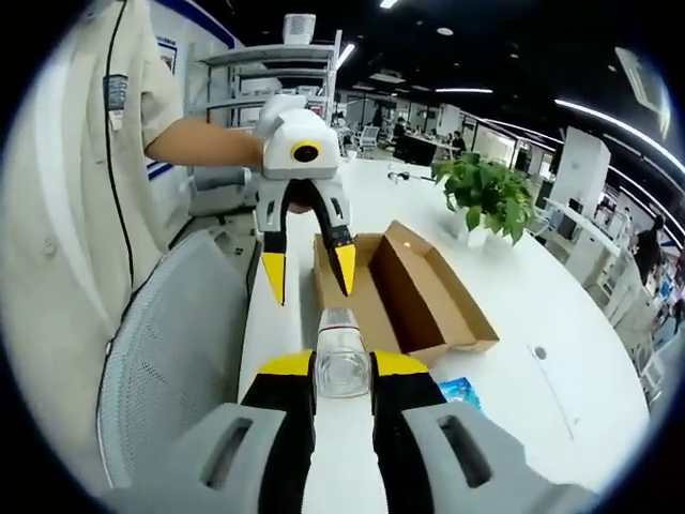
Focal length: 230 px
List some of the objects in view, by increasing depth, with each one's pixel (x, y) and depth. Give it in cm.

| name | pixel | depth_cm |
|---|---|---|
| blue plastic packet | [460, 389] | 25.2 |
| open cardboard box | [405, 298] | 38.2 |
| green potted plant | [495, 197] | 52.7 |
| gray mesh chair | [219, 193] | 163.2 |
| white office chair | [366, 142] | 492.3 |

